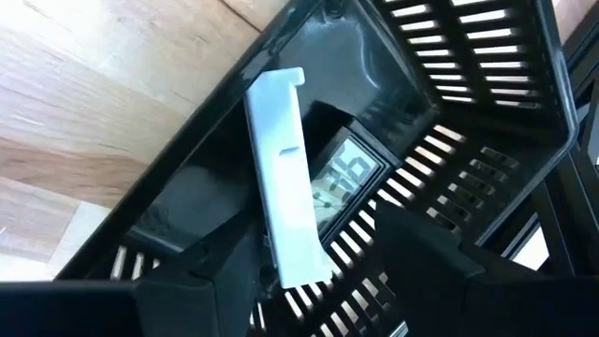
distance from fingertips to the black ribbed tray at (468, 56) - 8 cm
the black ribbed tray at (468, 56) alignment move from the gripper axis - right by 5 cm and up by 5 cm
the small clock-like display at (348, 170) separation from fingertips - 4 cm
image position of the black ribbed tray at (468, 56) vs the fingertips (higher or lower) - higher
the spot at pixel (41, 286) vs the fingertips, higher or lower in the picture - lower
